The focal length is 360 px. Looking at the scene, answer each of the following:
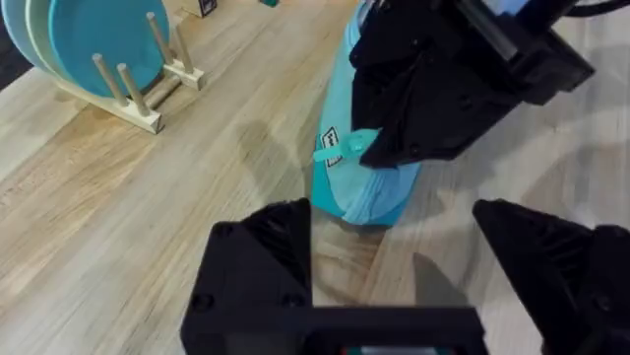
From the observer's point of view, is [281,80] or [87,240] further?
[281,80]

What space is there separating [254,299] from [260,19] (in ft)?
1.361

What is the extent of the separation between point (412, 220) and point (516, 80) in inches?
6.96

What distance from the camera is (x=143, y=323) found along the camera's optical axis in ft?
0.857

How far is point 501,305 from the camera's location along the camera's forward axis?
0.927 ft

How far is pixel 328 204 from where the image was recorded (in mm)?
295

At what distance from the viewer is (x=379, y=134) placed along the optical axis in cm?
22.8

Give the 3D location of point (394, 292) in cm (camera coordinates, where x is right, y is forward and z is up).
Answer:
(6.5, 28.3, -8.8)

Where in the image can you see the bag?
(359, 187)

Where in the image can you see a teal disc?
(94, 35)

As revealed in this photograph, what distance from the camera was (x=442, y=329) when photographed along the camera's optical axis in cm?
8.7

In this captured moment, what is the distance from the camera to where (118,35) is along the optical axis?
322mm

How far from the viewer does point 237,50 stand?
413 mm

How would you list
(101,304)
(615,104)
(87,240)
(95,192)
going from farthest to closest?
1. (615,104)
2. (95,192)
3. (87,240)
4. (101,304)

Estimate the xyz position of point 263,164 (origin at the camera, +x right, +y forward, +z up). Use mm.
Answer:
(-46, 337, 16)

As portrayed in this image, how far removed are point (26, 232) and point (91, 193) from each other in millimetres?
55

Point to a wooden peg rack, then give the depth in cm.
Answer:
[141,111], 33.1 cm

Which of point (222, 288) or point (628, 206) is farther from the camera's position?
point (628, 206)

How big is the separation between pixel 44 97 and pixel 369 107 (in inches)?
13.28

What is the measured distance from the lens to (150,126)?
0.338 meters
